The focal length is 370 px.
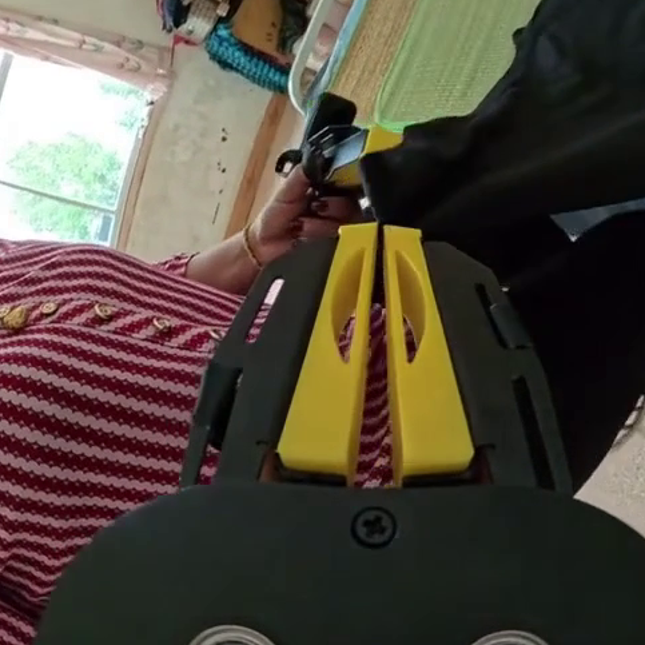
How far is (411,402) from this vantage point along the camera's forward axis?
0.236 feet

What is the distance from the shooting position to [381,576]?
46mm

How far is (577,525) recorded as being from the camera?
4.5 cm

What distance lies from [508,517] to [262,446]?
0.043 metres

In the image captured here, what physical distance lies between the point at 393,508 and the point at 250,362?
0.138 ft

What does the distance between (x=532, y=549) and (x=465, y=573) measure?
1.1cm

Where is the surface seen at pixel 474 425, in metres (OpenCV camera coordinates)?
(0.028, 0.020, 0.067)

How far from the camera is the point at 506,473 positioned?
0.060m

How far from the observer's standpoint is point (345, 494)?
0.182ft

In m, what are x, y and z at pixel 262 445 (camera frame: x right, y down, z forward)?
(-0.011, 0.023, 0.069)

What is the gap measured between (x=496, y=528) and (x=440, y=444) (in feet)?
0.065

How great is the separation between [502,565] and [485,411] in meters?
0.030

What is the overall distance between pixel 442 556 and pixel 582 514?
2.3cm

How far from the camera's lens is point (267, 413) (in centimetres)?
7.2

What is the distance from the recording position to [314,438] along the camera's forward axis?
6.9 cm

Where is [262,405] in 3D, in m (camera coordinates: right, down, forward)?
(-0.012, 0.016, 0.074)

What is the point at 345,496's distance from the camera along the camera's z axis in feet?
0.181

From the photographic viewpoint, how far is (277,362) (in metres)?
0.080
